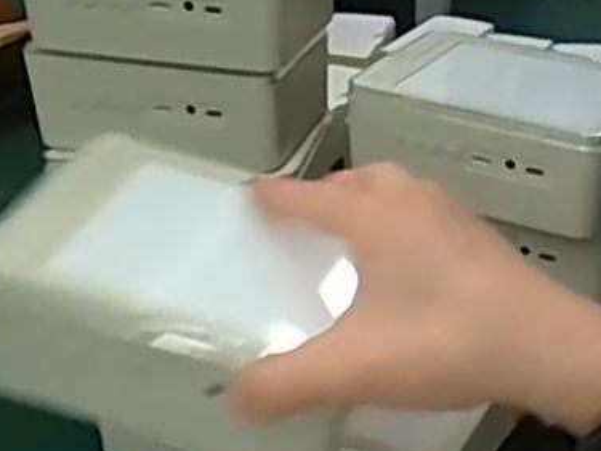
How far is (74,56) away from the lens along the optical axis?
0.56 meters

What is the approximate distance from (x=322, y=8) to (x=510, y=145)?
0.15 m

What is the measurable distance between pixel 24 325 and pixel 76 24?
8.73 inches

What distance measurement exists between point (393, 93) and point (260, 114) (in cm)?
7.5

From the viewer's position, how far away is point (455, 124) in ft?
1.65

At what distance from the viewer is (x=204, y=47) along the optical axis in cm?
54.0

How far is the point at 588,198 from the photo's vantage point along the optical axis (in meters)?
0.48

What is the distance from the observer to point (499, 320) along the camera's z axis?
0.33 m

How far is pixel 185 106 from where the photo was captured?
1.835ft

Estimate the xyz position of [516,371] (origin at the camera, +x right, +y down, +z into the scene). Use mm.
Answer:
(69, 46, 325)

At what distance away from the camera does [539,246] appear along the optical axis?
1.717 ft

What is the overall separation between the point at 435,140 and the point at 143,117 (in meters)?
0.16

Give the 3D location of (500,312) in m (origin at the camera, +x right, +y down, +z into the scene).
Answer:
(0.064, 0.028, 0.328)

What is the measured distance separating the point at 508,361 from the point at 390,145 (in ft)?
0.71

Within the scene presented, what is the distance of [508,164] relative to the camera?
494 mm

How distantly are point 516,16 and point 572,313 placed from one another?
4.363 feet

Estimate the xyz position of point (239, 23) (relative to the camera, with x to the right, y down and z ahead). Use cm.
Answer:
(-2.9, -10.1, 53.0)

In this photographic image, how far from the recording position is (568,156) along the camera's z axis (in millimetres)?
476
